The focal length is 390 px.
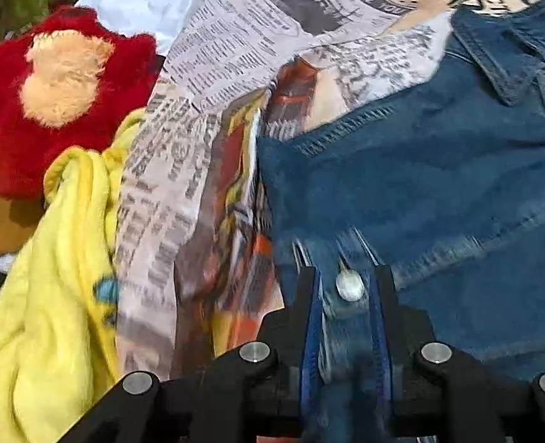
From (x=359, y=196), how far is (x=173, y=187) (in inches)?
6.07

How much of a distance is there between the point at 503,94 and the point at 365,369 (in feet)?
0.790

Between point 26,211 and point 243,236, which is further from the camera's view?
point 26,211

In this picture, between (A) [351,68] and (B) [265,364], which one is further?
(A) [351,68]

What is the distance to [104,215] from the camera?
0.303m

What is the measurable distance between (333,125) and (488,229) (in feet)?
0.537

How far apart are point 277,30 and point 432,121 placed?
25.6cm

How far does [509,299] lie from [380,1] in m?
0.439

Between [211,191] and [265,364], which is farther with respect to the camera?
[211,191]

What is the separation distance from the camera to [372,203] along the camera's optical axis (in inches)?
10.98

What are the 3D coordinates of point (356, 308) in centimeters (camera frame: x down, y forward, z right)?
(5.6, 23.7, 5.2)

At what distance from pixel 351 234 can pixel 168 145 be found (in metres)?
0.188

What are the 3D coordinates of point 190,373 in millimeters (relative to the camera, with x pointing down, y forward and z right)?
(114, 271, -65)

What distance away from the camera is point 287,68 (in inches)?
14.01

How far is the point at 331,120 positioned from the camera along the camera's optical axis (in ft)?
1.105

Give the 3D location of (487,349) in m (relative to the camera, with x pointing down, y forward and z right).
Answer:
(0.081, 0.197, 0.125)

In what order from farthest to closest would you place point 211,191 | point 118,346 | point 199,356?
point 211,191
point 199,356
point 118,346

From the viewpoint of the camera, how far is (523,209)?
9.15 inches

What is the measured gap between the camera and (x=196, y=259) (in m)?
0.293

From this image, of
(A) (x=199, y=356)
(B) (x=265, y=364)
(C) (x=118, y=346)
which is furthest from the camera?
(A) (x=199, y=356)

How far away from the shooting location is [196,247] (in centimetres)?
29.6

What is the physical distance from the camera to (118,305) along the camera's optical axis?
258 millimetres

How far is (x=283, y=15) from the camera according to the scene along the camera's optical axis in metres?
0.452
